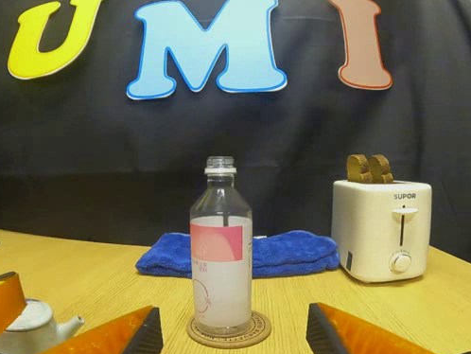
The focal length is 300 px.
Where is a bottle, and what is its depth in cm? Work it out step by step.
Position in the image: (218, 215)
Edges: (191, 246), (251, 246)
Apparent size = 251 − 191 = 60 px
Real size ≈ 5.2 cm
Distance from the camera = focal length × real size / apparent size = 300 × 5.2 / 60 = 26.0 cm
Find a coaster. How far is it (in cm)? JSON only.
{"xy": [261, 327], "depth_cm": 27.3}
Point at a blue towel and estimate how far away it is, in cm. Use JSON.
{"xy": [294, 253], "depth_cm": 46.3}
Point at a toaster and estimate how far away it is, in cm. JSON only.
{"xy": [378, 210], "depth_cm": 36.8}
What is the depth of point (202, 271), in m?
0.25
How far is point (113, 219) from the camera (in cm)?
68.0
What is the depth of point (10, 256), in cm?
49.0
